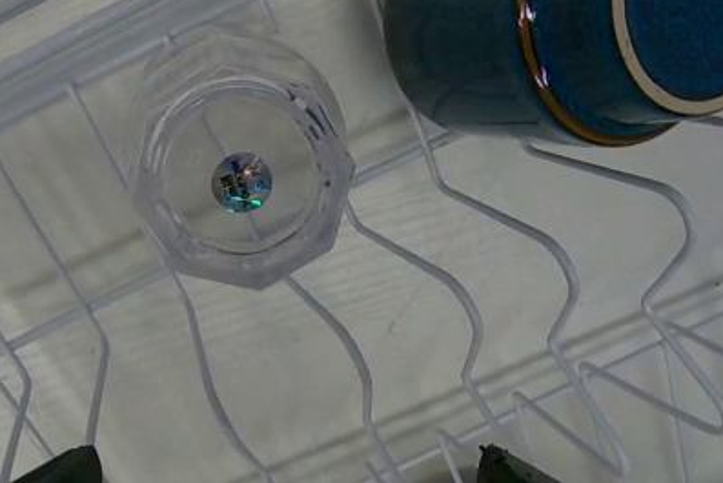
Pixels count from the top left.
If this photo were mirrored horizontally, on which side of the gripper would the dark teal cup appear, left or right?
Answer: Left
If the gripper pushed the dark teal cup sideways away from itself, which way would the dark teal cup slide, left or right, from the camera's view?
Answer: Right
